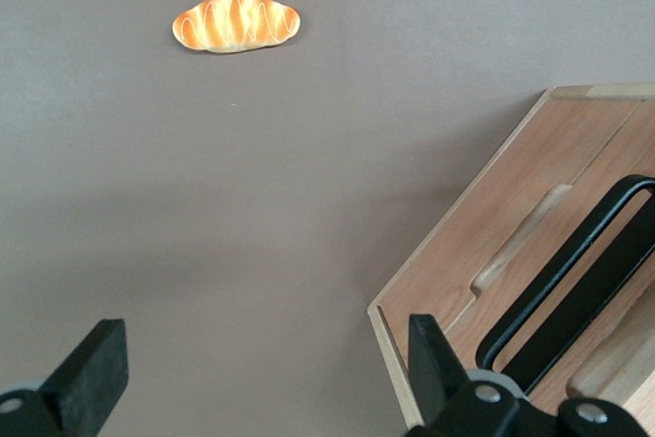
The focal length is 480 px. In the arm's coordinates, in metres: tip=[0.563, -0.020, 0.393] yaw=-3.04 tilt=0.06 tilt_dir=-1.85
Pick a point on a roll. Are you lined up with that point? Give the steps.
Roll: pixel (235, 22)
Where the gripper would land: (280, 156)
Gap right in the picture ≈ -0.043 m
Gap up in the picture ≈ 0.142 m
Picture right, in the arm's axes = (cos(yaw), sin(yaw)) = (cos(-3.04), sin(-3.04)) = (-0.995, -0.101)
Picture up, in the arm's axes = (-sin(yaw), cos(yaw)) = (0.101, -0.995)
Move = gap right × picture right + gap up × picture up = -0.043 × (-0.995, -0.101) + 0.142 × (0.101, -0.995) = (0.057, -0.137) m
Target = tip + move = (0.563, -0.020) + (0.057, -0.137) = (0.620, -0.157) m
Length of the move = √(0.057² + (-0.137)²) = 0.148 m
Lined up (within 0.02 m)? 0.148 ≥ 0.02, so no
